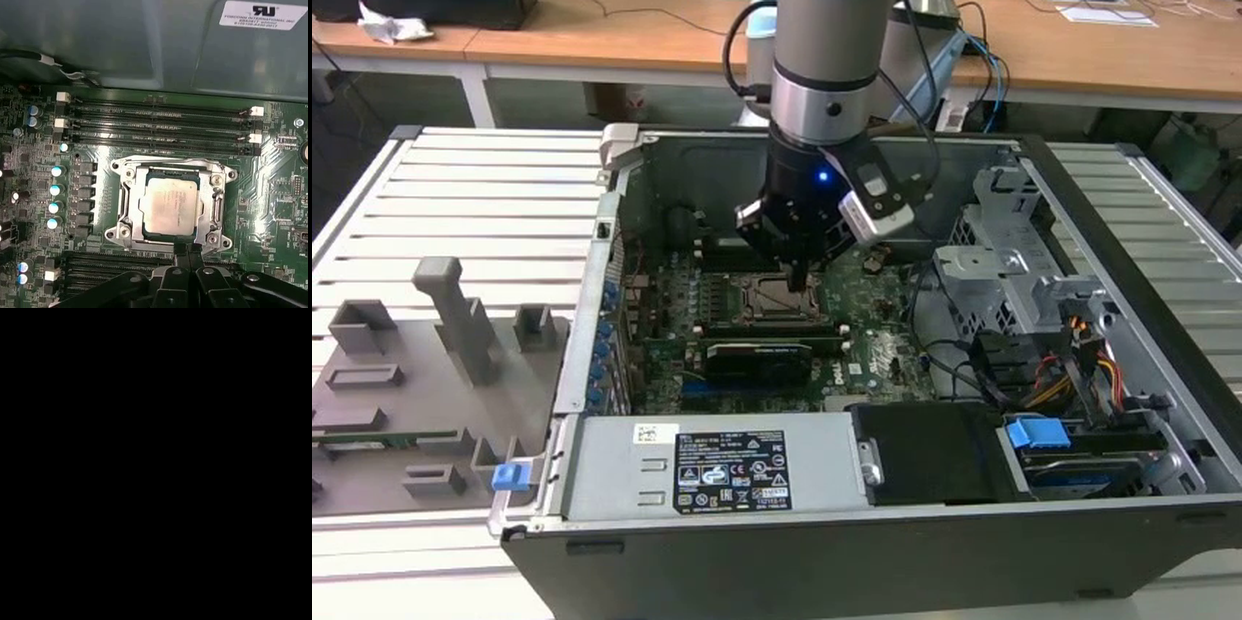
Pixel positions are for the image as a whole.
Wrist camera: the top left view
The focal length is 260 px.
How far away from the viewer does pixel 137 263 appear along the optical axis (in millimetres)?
204

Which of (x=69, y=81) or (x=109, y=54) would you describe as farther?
(x=69, y=81)

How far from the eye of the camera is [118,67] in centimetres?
18.0

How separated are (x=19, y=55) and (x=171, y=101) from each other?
10.8 cm

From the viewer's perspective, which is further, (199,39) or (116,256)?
(116,256)

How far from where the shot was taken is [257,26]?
10.3 cm

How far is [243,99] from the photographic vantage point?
0.20 meters

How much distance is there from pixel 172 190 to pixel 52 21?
132mm

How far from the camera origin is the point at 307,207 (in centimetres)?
19.8

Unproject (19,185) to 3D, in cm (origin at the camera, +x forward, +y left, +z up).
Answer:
(21.3, 10.9, -2.6)

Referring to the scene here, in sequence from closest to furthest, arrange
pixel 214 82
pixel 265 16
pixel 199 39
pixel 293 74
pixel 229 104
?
1. pixel 265 16
2. pixel 199 39
3. pixel 293 74
4. pixel 214 82
5. pixel 229 104

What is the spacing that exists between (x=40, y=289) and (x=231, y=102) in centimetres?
21.7

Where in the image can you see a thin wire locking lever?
(166, 161)

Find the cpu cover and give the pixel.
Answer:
[215,207]

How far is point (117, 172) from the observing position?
0.21 meters

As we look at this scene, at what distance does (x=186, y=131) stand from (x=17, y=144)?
13.9 centimetres

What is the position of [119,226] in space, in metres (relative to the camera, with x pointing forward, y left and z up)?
(0.202, 0.027, -0.057)

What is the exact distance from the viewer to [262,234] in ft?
0.66

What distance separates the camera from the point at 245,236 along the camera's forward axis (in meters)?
0.20
